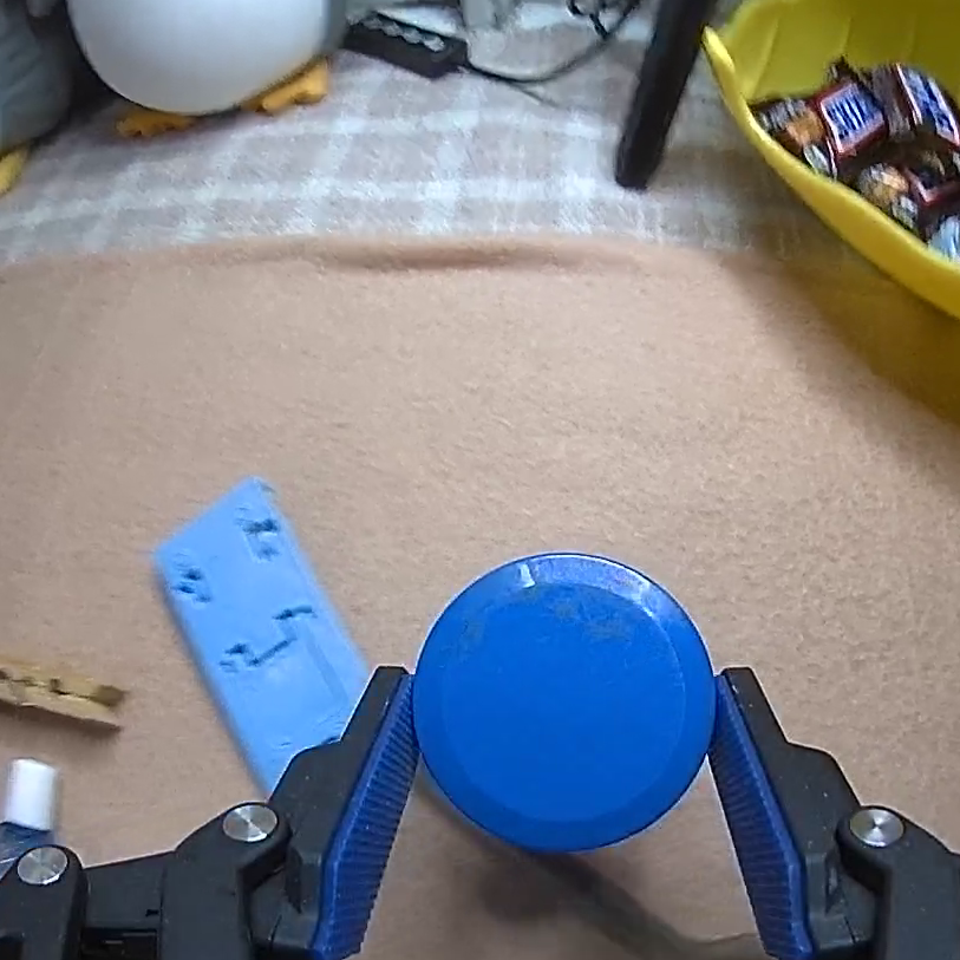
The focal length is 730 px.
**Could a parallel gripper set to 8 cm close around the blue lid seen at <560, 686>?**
Yes.

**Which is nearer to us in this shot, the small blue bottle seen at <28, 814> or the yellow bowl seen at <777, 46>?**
Comparing the small blue bottle seen at <28, 814> and the yellow bowl seen at <777, 46>, the smaller distance from the camera belongs to the small blue bottle.

